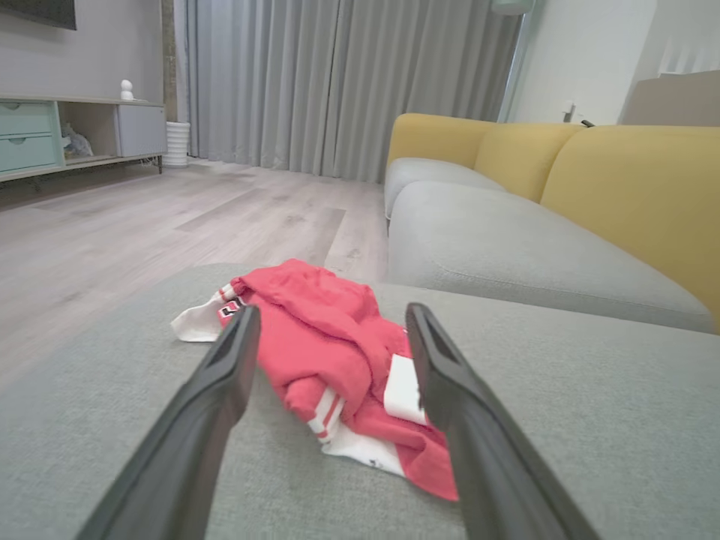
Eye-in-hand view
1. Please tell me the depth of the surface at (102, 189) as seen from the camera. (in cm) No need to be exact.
Roughly 206 centimeters.
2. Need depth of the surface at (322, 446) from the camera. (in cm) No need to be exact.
Roughly 22 centimeters.
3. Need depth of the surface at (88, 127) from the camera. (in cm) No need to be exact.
Roughly 213 centimeters.
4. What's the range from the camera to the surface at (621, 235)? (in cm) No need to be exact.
Roughly 108 centimeters.
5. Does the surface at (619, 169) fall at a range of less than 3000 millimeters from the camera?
Yes.
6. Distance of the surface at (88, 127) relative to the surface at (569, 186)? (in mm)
Roughly 2606 millimeters.
